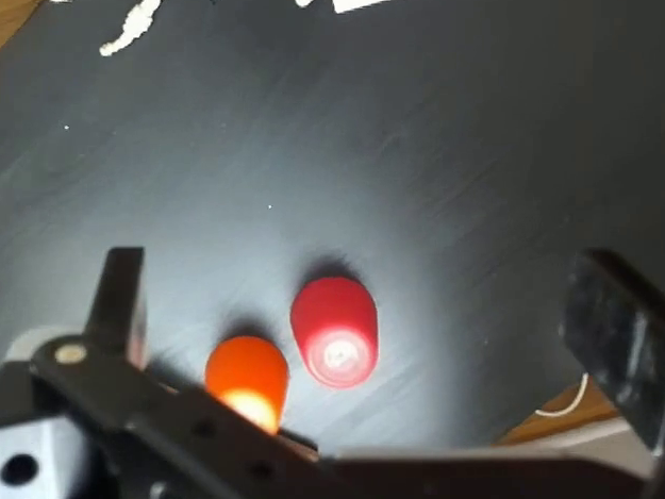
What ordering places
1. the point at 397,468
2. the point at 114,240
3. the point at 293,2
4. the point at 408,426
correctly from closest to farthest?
the point at 397,468 → the point at 293,2 → the point at 114,240 → the point at 408,426

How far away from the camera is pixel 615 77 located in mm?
664

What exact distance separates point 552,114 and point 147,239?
0.353 meters

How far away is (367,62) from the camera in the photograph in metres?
0.643

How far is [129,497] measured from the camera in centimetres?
9.6

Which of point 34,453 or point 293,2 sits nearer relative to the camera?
point 34,453

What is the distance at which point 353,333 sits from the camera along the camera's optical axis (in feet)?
2.007

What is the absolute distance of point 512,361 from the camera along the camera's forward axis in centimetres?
72.2

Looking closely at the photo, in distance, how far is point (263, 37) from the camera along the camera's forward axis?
2.070 feet

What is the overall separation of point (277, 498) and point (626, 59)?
651 millimetres

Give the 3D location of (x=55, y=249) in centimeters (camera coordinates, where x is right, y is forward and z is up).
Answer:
(-24.4, 66.5, -0.1)

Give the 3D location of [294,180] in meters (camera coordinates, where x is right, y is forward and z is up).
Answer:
(-0.033, 0.664, 0.059)

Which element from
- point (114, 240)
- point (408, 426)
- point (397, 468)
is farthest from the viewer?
point (408, 426)

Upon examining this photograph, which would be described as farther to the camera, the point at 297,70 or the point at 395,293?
the point at 395,293

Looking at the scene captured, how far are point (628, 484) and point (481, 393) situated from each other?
0.641 metres

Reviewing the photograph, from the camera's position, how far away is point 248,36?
2.065ft

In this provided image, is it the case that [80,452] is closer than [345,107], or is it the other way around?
[80,452]

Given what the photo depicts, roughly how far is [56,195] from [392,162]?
289mm

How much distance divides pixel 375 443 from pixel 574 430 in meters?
0.639

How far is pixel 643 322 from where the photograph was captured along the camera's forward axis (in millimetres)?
143

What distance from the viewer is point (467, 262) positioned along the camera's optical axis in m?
0.695

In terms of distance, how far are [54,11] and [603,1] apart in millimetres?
441

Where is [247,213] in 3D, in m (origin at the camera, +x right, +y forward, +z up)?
(-0.074, 0.669, 0.031)
